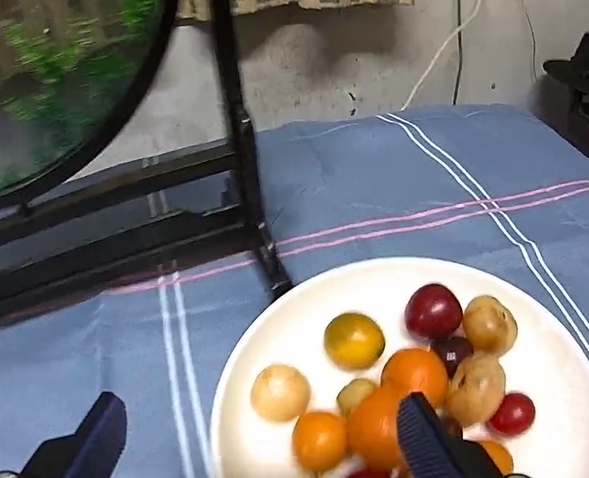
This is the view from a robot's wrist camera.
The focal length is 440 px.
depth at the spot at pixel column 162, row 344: 31.9 cm
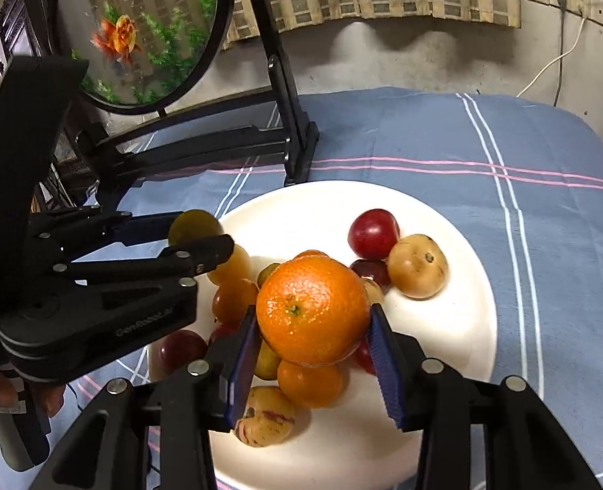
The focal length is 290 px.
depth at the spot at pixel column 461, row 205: 23.2 cm
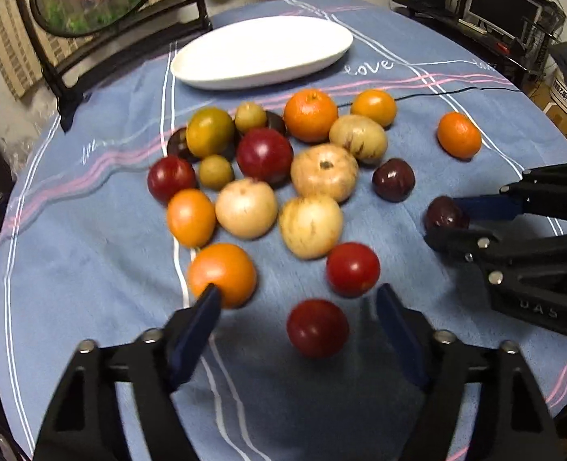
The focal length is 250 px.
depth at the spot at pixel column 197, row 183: 19.5 cm
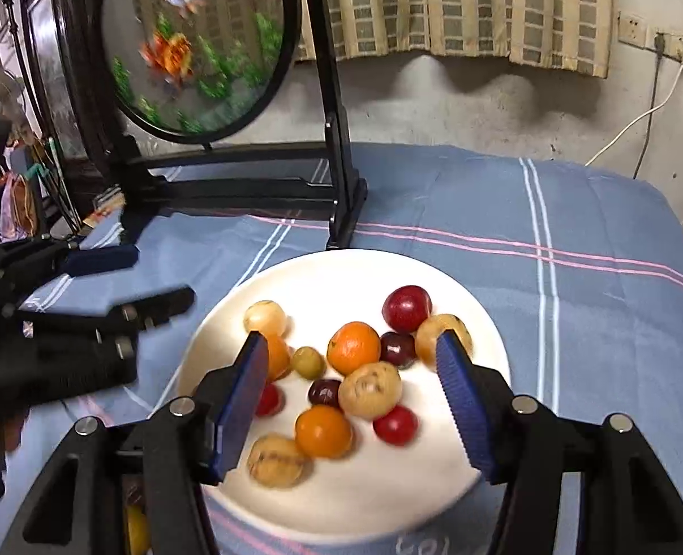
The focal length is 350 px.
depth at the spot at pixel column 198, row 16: 26.5 cm
